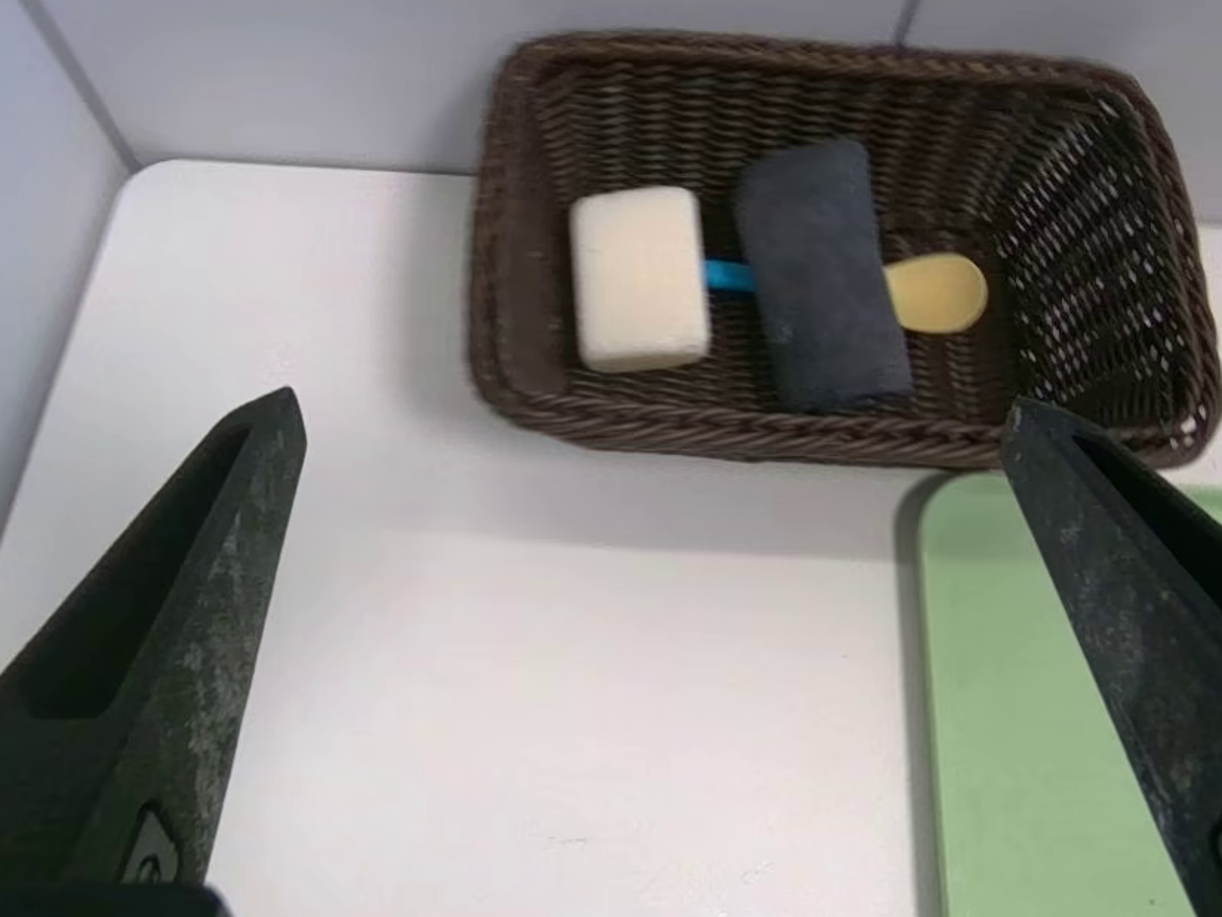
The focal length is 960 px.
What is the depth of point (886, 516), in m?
0.45
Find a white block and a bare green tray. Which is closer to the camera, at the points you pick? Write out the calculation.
White block: at (640, 277), depth: about 46.0 cm
Bare green tray: at (1031, 763), depth: about 40.4 cm
Compare the depths: 40.4 < 46.0
Answer: bare green tray
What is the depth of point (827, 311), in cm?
43.7
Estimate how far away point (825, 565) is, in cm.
44.3
